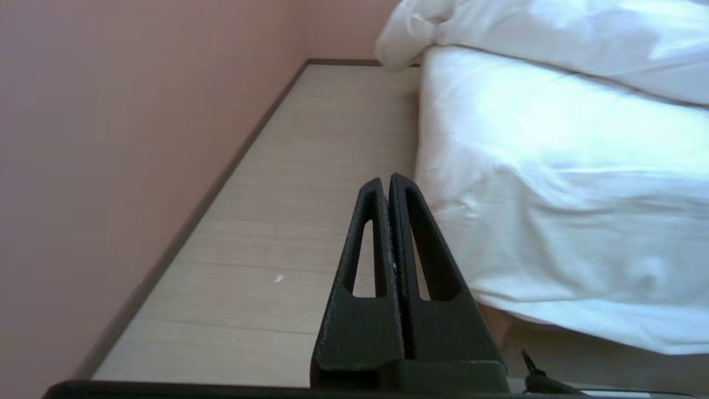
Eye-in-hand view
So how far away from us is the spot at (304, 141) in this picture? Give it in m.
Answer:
approximately 1.610 metres
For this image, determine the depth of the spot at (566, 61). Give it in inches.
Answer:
approximately 23.7 inches
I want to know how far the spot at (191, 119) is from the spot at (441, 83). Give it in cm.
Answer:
approximately 80.3 centimetres
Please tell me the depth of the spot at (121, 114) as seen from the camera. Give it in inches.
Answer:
approximately 32.1 inches
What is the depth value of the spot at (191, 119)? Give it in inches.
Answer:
approximately 43.5 inches
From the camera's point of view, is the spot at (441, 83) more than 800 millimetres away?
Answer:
no
